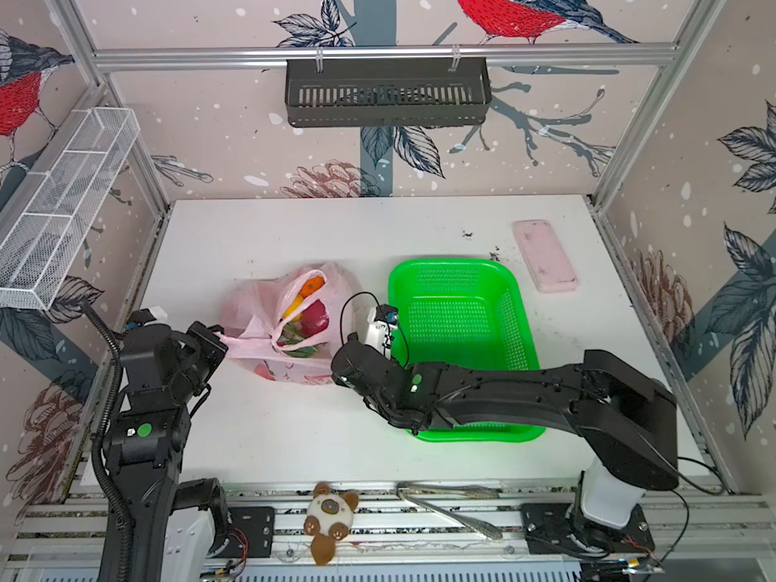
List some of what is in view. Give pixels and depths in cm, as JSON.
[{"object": "white wire mesh shelf", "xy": [47, 224], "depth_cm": 77.9}]
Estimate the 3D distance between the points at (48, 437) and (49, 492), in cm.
9.8
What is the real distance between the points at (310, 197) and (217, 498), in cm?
80.3
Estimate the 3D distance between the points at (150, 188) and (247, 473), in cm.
77.4
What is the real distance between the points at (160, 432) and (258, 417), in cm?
37.9
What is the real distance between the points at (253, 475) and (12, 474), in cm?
38.2
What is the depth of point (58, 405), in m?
0.864
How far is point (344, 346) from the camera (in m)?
0.670
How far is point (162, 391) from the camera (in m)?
0.561
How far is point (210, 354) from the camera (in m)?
0.682
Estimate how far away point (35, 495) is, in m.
0.793
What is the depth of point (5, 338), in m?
0.744
